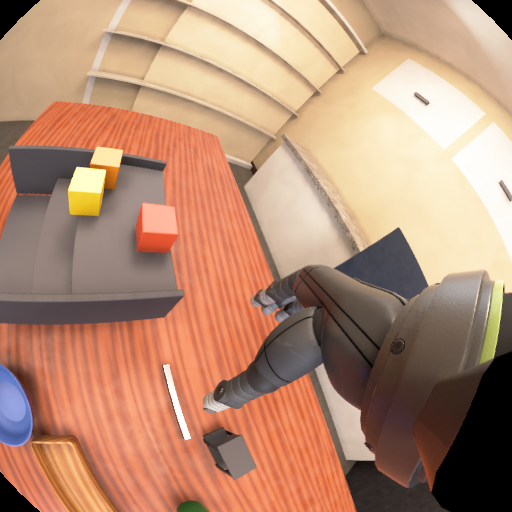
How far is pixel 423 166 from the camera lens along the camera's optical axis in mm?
1173

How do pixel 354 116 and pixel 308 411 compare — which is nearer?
pixel 308 411

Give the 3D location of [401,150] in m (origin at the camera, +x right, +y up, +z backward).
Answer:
(1.306, 0.947, -1.304)

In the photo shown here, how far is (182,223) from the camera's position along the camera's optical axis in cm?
53.1

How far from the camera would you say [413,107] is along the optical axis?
43.80 inches

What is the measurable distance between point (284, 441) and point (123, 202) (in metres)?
0.637

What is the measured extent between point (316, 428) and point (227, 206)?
0.789 m

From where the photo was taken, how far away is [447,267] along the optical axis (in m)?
1.070

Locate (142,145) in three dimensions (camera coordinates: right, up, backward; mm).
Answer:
(-412, 402, -576)

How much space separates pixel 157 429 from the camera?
241 millimetres

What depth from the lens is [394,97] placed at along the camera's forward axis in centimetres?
122.8

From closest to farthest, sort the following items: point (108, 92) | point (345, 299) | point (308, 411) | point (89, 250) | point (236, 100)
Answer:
point (345, 299) → point (89, 250) → point (308, 411) → point (108, 92) → point (236, 100)

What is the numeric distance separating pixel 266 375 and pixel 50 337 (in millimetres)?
403

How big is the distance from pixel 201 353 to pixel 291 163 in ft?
6.295

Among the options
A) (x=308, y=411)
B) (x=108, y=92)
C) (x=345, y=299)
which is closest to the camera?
(x=345, y=299)

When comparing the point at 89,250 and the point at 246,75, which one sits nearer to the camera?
the point at 89,250

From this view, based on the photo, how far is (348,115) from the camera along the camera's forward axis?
165.2 centimetres

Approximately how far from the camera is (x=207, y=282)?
0.490 m

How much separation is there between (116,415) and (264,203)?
6.999 ft

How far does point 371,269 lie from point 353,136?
1.505 metres

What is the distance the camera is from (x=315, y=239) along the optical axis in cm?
167.2

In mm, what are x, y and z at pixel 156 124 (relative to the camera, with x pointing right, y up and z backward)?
(-442, 585, -688)

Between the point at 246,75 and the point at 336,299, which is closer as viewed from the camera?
the point at 336,299
